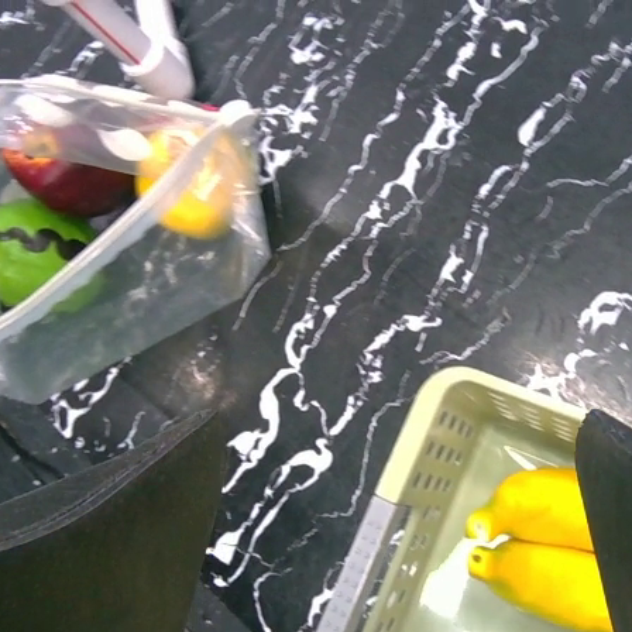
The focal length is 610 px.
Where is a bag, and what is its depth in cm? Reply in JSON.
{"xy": [71, 295], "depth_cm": 28.1}
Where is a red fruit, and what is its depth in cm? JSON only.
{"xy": [75, 189], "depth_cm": 36.6}
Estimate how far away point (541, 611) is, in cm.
26.8
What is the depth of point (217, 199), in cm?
32.6
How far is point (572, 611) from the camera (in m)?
0.266
